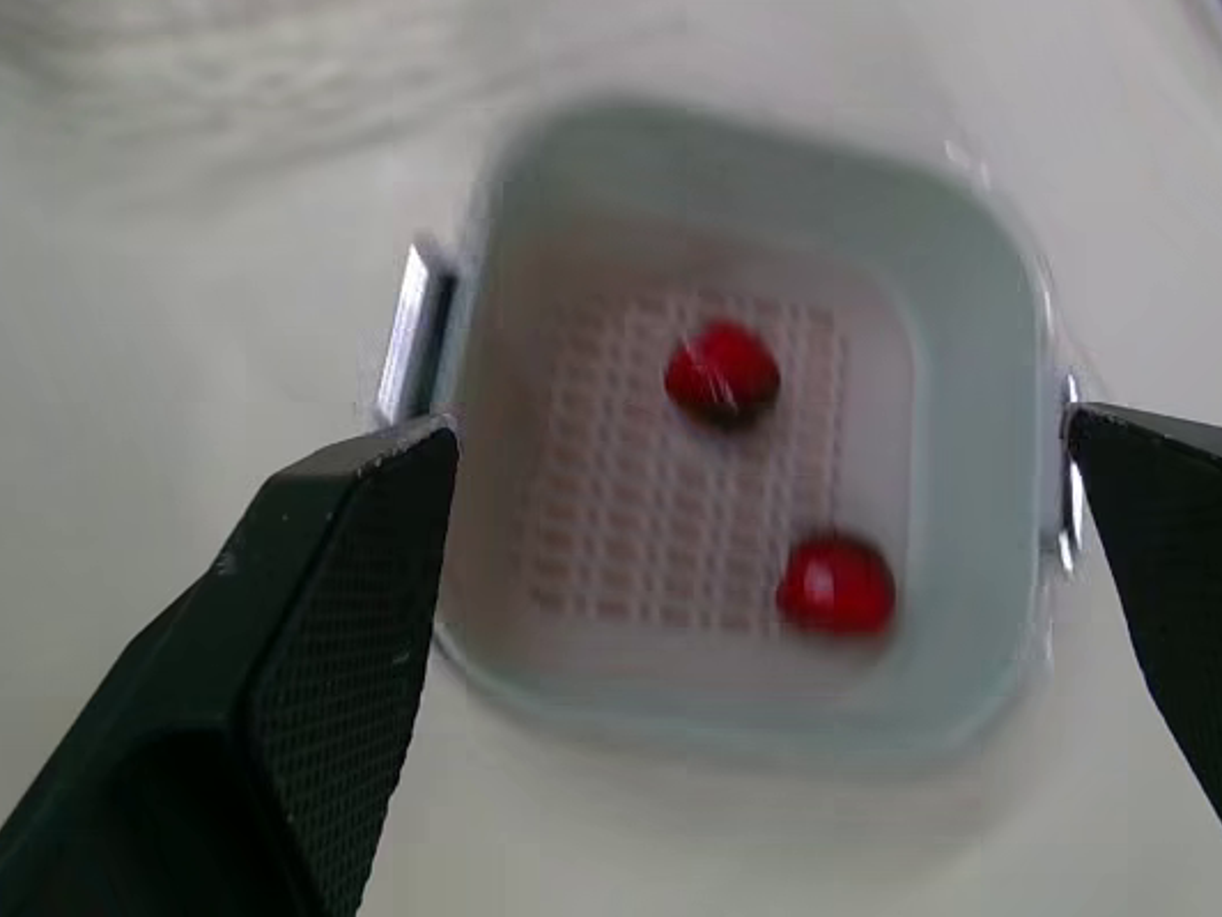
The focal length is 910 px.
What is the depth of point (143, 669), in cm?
5.7
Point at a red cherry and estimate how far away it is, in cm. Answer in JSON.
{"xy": [837, 589], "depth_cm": 24.8}
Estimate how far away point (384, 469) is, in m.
0.078
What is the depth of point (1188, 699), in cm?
7.9
